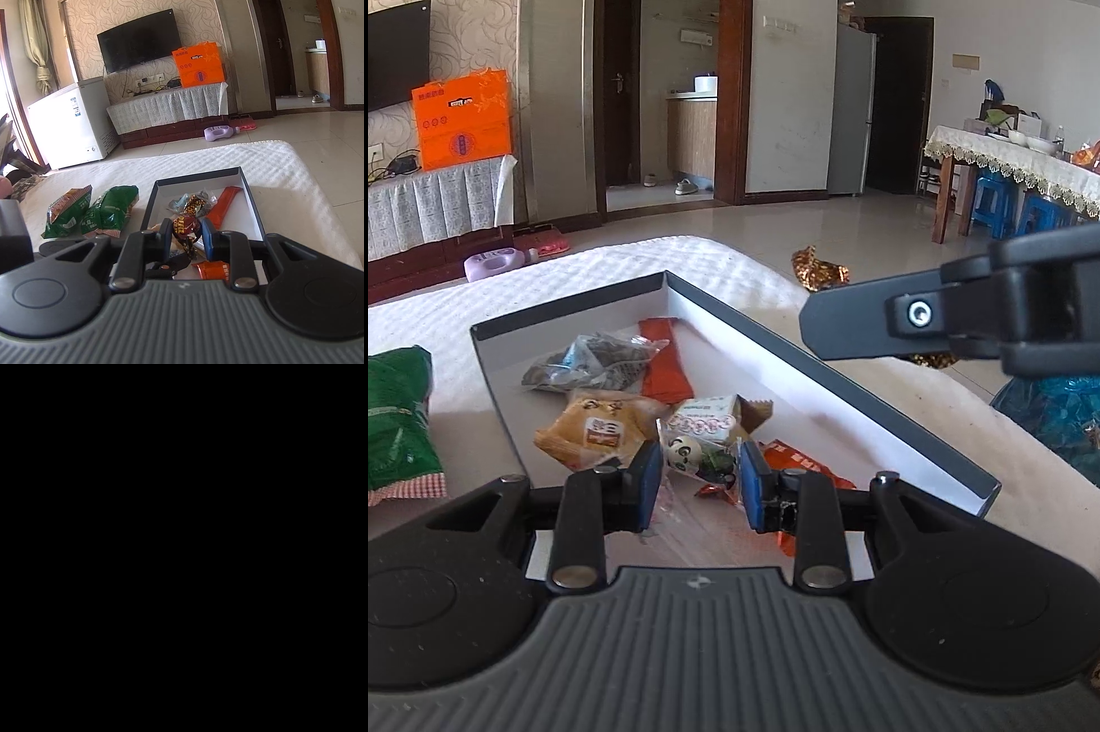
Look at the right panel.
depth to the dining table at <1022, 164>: 1.654m
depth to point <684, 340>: 0.330m
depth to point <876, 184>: 3.963m
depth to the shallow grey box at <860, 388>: 0.224m
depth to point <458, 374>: 0.276m
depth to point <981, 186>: 2.832m
